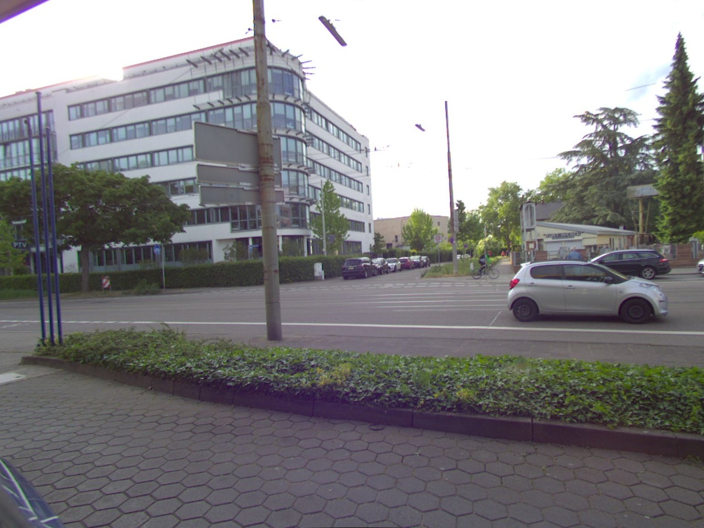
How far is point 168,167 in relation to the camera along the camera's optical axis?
146ft

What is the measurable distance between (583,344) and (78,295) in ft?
115

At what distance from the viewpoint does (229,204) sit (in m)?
8.95

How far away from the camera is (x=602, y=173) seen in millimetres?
76559

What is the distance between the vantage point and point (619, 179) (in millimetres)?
69500

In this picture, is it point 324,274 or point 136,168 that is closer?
point 324,274

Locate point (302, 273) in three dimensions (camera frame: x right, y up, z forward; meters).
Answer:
(-3.71, -0.69, 33.27)

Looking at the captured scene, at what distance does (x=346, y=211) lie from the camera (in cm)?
6304

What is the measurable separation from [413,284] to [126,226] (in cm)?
2070

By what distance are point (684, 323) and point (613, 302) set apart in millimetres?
1410

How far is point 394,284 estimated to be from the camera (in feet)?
89.9

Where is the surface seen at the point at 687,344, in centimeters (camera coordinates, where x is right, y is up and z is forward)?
(589, -138, 758)

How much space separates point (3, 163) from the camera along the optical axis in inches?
2022

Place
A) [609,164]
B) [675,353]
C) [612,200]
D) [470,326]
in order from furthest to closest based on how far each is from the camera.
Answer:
[609,164] → [612,200] → [470,326] → [675,353]

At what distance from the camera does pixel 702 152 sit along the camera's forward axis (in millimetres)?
37048

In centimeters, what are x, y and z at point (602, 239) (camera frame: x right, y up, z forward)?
(2375, 228, 4112)

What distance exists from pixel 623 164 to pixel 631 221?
11.0 m

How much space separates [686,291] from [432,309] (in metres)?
8.66

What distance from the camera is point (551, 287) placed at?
404 inches

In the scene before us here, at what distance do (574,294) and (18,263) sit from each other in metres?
50.0

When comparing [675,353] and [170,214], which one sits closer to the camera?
[675,353]

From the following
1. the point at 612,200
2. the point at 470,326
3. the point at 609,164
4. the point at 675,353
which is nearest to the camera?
the point at 675,353

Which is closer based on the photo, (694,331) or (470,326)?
(694,331)
